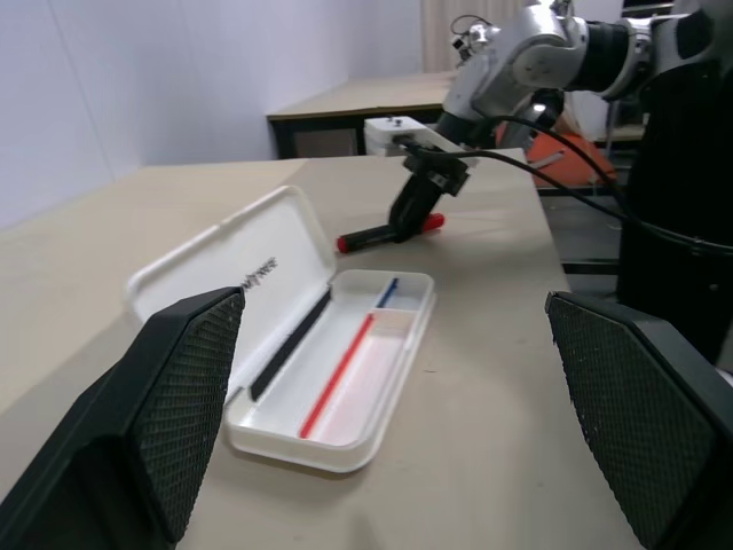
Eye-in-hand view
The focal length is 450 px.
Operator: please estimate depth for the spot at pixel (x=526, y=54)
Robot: It's 344 millimeters away.
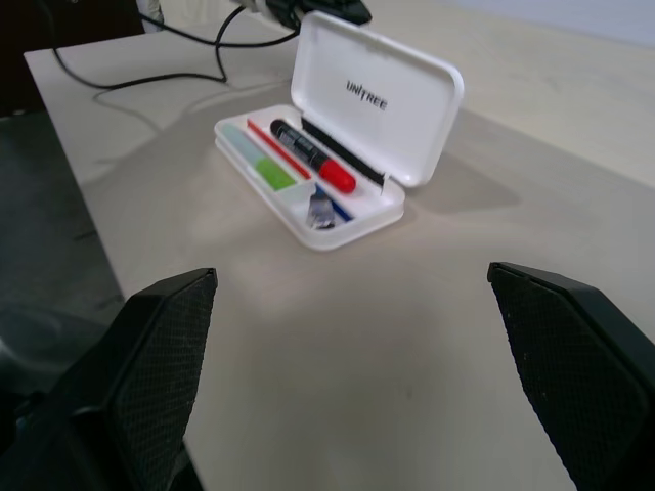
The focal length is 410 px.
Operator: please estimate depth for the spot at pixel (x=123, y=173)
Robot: It's 359 millimeters away.
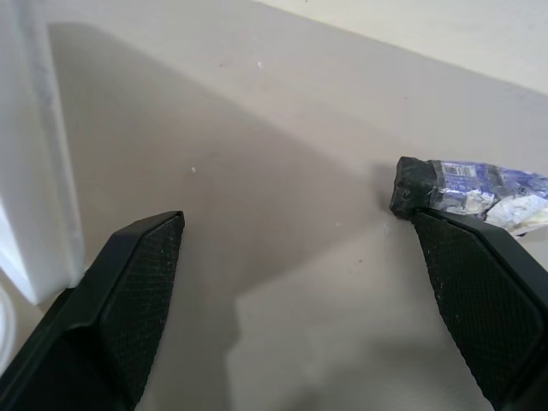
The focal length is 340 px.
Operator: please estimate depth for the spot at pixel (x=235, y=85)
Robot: It's 151 millimeters away.
